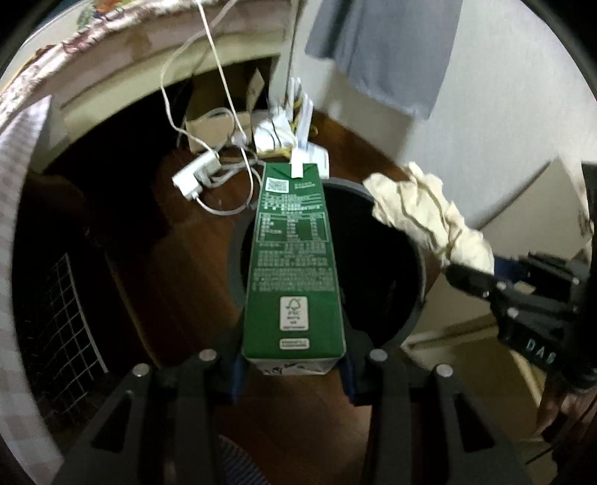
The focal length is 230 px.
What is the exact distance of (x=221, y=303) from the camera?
455mm

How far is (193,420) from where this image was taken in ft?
0.147

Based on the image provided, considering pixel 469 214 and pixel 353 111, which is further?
pixel 353 111

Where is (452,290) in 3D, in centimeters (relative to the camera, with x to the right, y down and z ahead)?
(34.0, 7.7, 39.4)

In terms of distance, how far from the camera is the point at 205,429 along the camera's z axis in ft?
0.140

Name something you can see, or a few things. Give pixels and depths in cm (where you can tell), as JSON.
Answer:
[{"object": "checked tablecloth", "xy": [15, 179]}, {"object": "dark round trash bin", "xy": [414, 321], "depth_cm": 22.9}, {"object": "paper bag", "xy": [422, 216], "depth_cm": 13.9}, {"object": "wire grid", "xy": [63, 310]}, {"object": "white power strip", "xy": [196, 175], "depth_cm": 53.0}, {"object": "green milk carton", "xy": [293, 261], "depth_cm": 10.0}]

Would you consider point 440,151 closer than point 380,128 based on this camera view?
Yes

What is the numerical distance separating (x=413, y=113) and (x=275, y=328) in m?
0.401

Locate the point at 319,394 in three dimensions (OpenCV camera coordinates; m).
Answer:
(0.055, 0.285, 0.400)

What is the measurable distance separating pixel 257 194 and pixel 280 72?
18.40 inches

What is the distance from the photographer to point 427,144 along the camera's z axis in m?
0.463

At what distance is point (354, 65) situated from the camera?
0.990 feet

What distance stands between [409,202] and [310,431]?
459 millimetres

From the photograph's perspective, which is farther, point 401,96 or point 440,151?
point 440,151

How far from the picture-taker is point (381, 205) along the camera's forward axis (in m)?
0.151

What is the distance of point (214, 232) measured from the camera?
520 millimetres

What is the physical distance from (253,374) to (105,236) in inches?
19.12

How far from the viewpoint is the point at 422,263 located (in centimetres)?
25.6
